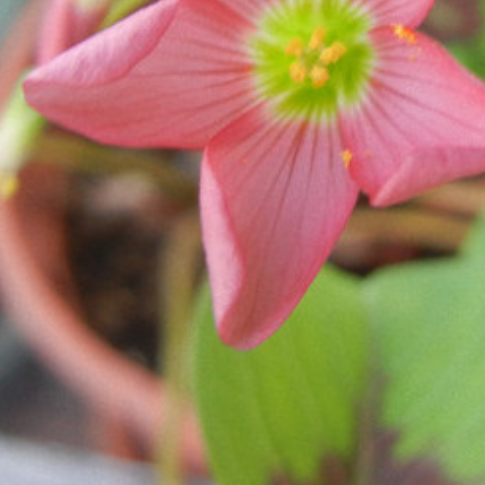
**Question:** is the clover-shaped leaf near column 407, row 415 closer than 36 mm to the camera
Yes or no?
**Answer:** no

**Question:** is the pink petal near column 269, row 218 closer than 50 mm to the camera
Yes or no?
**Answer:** no

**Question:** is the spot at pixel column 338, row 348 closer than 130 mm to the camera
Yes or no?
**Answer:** yes

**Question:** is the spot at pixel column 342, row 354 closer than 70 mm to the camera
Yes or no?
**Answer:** no

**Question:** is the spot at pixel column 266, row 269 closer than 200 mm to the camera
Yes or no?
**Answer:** yes

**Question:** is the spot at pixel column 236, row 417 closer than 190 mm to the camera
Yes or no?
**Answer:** yes

